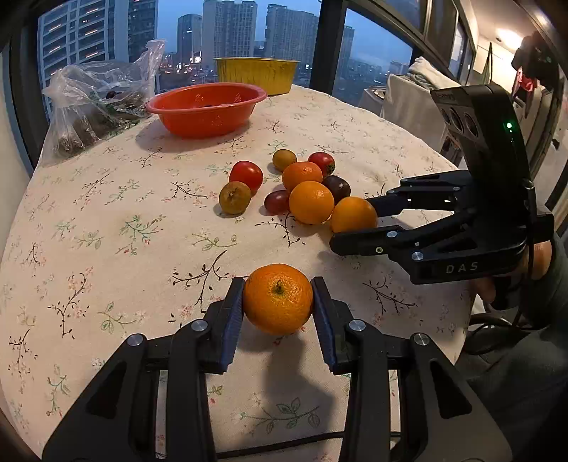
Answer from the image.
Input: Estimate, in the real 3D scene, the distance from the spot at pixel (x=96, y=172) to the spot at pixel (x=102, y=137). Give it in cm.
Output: 13.6 centimeters
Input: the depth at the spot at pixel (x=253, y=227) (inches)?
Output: 7.1 inches, roughly.
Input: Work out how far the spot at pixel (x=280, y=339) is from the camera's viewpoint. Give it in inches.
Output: The depth is 4.9 inches.
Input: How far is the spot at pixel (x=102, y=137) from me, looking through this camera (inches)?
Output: Somewhere near 11.4 inches.
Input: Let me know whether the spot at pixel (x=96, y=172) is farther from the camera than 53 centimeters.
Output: no
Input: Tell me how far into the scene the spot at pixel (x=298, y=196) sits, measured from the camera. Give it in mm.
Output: It's about 175 millimeters away.
